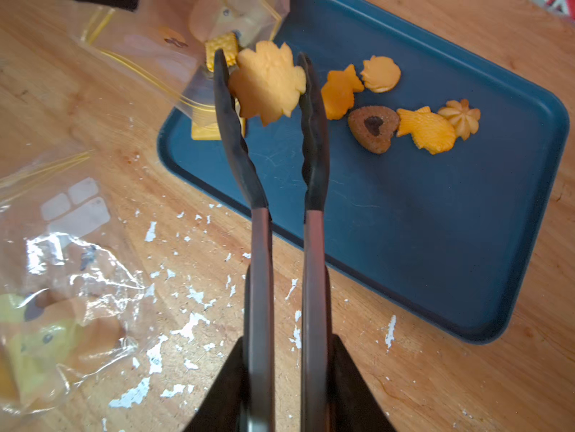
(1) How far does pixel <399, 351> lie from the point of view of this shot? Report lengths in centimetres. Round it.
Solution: 23 cm
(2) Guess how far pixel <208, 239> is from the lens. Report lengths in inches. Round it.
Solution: 10 in
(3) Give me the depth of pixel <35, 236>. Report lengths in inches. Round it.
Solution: 10 in
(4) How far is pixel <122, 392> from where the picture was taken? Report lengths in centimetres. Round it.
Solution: 23 cm
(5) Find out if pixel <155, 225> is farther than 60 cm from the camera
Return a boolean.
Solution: false
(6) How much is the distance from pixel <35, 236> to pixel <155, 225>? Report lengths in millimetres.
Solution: 117 mm
